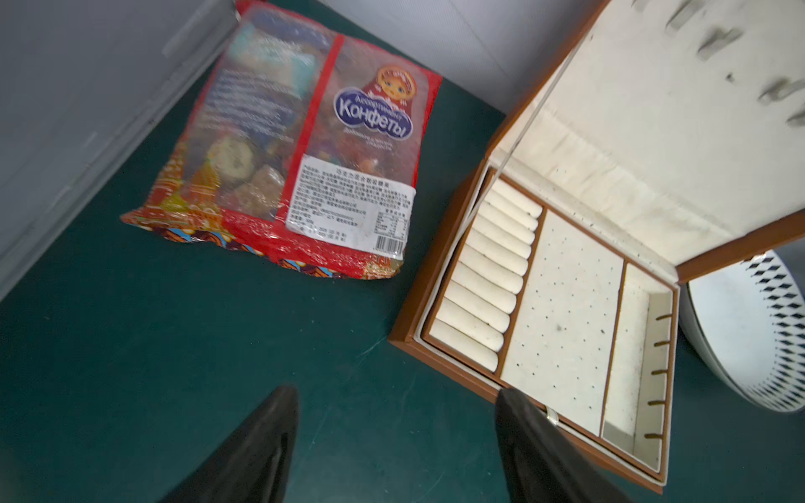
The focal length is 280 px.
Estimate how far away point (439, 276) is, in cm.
21.3
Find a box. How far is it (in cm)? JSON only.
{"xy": [630, 200], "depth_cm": 25.3}
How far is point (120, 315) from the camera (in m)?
0.20
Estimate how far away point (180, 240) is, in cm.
22.3
